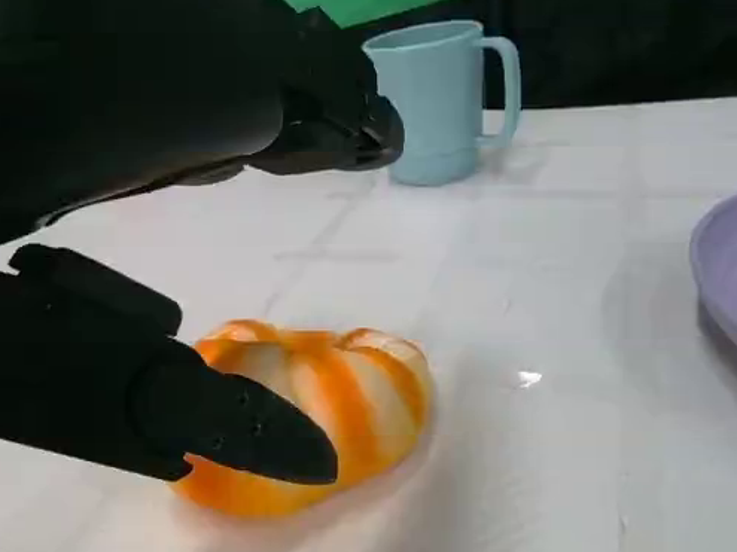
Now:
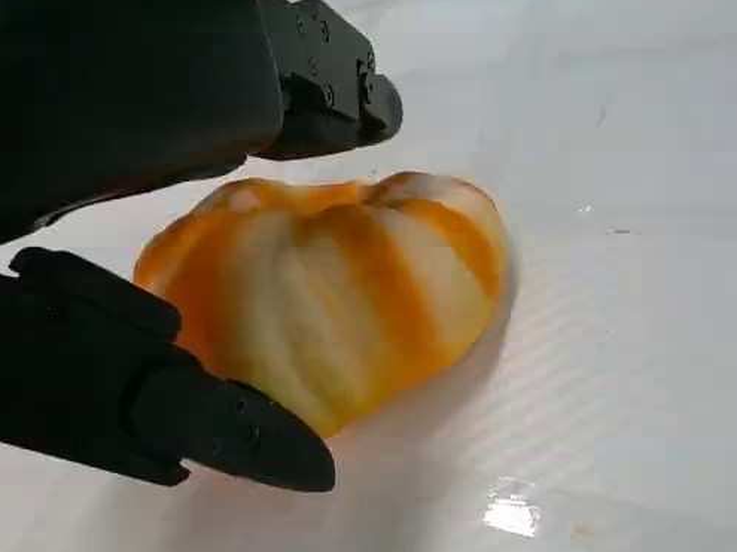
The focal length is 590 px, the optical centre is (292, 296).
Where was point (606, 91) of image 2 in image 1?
[513, 288]
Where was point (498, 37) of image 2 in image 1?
[441, 237]
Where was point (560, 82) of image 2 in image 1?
[482, 277]
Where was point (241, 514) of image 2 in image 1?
out of view
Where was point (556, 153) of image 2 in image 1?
[474, 328]
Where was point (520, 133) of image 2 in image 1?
[450, 310]
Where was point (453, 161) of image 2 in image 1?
[400, 325]
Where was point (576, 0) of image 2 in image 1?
[500, 218]
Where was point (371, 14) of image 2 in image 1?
[348, 203]
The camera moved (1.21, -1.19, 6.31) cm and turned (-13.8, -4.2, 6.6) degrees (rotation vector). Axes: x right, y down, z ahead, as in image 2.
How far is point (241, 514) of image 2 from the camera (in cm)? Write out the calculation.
Match in image 1: out of view, so can't triangulate
Depth ≈ 14.9 cm
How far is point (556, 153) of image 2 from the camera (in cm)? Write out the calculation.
Match in image 1: (474, 328)
Lens distortion: small
Without the rotation = (474, 328) rotated by (13.8, 4.2, -6.6) degrees = (521, 159)
Shift in x = 521 - 556 = -35 px
Pixels from centre = 521 - 292 = 229 px
Depth = (focal length × move right - pixels from centre × move ahead) / shift = (590 × 1.21 - 229 × 6.31) / (-35) = (713.9 - 1444.99) / (-35) = -731.09 / (-35) = 20.9 cm
